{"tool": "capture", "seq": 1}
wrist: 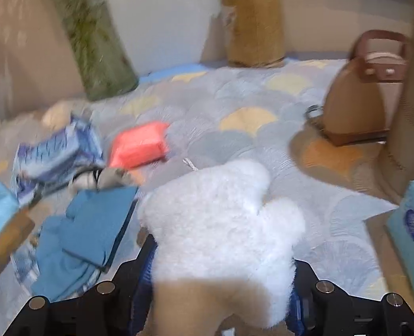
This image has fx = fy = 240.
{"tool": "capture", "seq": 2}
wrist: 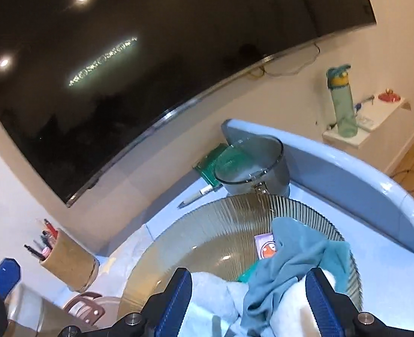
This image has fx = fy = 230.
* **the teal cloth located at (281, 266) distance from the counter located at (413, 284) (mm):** 162
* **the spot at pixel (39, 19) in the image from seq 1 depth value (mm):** 309
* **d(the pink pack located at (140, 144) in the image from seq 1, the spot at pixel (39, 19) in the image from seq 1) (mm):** 373
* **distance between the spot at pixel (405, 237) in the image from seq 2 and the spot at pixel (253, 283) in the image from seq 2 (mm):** 190
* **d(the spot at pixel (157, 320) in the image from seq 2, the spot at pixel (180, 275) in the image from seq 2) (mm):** 34
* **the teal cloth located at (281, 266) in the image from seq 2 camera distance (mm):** 184
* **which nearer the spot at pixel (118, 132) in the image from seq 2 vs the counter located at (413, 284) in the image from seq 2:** counter located at (413, 284) in the image from seq 2
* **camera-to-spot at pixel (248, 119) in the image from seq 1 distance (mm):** 244
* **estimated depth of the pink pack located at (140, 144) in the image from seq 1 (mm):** 211
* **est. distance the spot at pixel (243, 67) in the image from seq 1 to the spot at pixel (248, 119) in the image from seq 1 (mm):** 133
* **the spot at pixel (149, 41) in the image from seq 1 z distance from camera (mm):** 377
